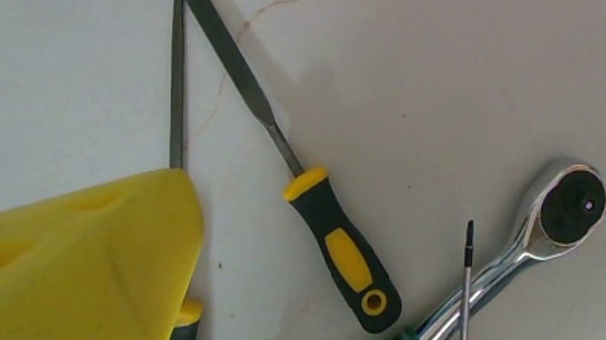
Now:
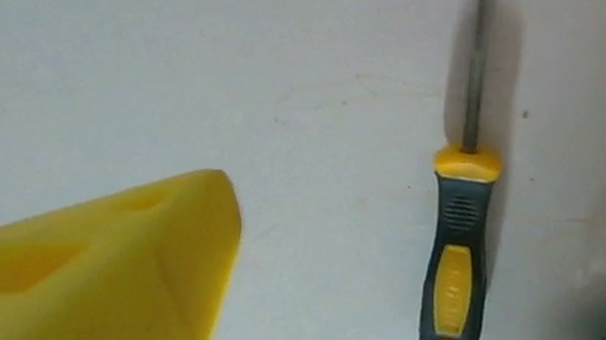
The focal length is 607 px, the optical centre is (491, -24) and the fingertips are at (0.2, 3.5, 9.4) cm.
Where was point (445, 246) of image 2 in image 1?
out of view
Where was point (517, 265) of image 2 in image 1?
out of view
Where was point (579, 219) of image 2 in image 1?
[273, 337]
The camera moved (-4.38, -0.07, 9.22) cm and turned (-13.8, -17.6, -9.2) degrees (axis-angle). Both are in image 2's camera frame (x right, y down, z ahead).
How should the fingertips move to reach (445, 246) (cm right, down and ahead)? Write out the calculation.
Match in image 1: out of view, so can't triangulate
Estimated depth: about 15.1 cm
Right of the camera = (x - centre x) * depth / focal length = (445 - 491) * 15.1 / 607 = -1.1 cm
Down from the camera = (y - centre y) * depth / focal length = (246 - (-24)) * 15.1 / 607 = 6.7 cm
Offset = (right, down, depth) - fingertips = (-1.1, 6.7, 15.1) - (0.2, 3.5, 9.4) = (-1.3, 3.2, 5.7) cm
If I closed now, would that point be between the fingertips? no
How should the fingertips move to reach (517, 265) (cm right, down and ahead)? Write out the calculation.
Match in image 1: out of view, so can't triangulate
Estimated depth: about 16.0 cm
Right of the camera = (x - centre x) * depth / focal length = (517 - 491) * 16.0 / 607 = 0.7 cm
Down from the camera = (y - centre y) * depth / focal length = (265 - (-24)) * 16.0 / 607 = 7.6 cm
Offset = (right, down, depth) - fingertips = (0.7, 7.6, 16.0) - (0.2, 3.5, 9.4) = (0.5, 4.1, 6.6) cm
If I closed now, would that point be between the fingertips? no
